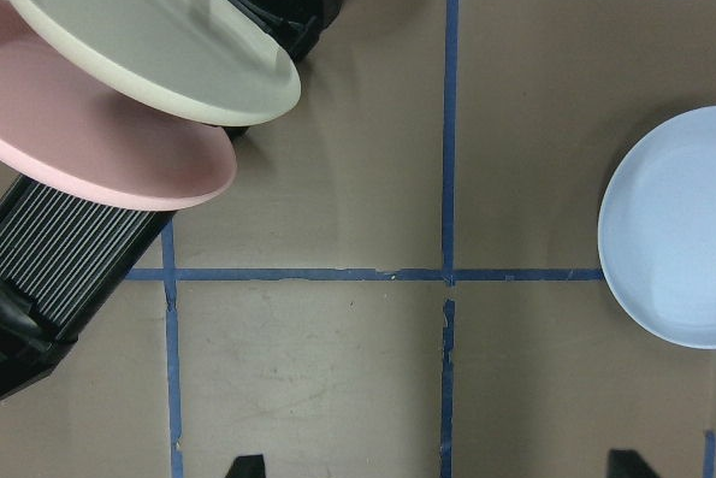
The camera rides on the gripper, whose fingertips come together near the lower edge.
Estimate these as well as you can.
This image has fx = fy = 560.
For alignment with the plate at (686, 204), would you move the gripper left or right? right
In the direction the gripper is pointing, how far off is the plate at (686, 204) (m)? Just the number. 0.328
